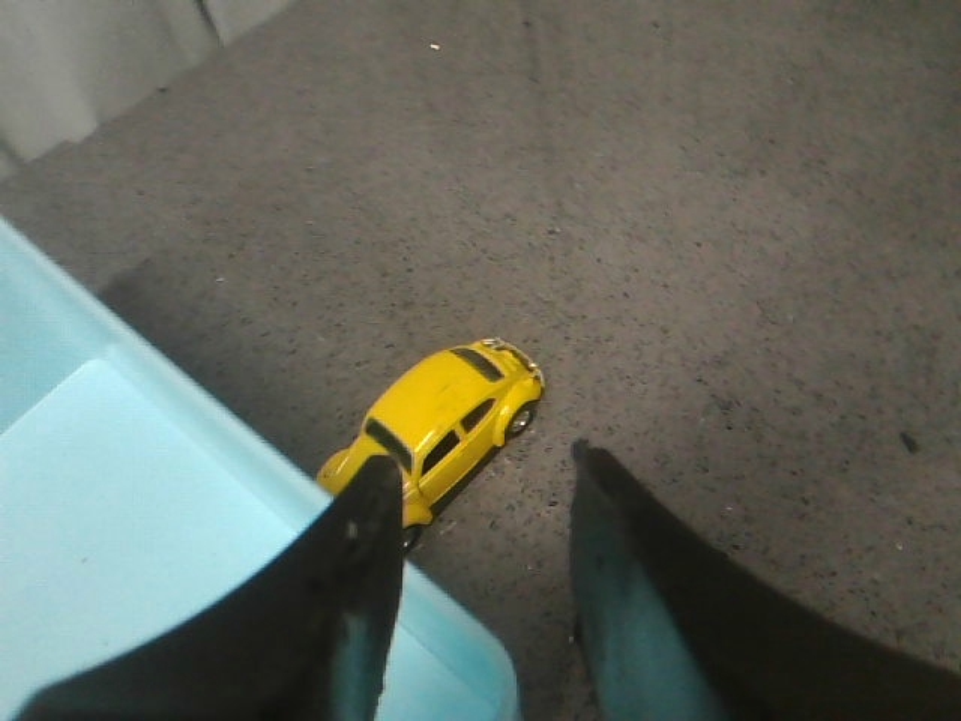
How much lateral travel brings the tool tip in line with the yellow beetle at 466,398 in cm?
=> 0.3 to the left
Given the gripper's current pointing direction, how far ahead of the fingertips is the yellow beetle at 466,398 in cm? Digits only.
=> 16.5
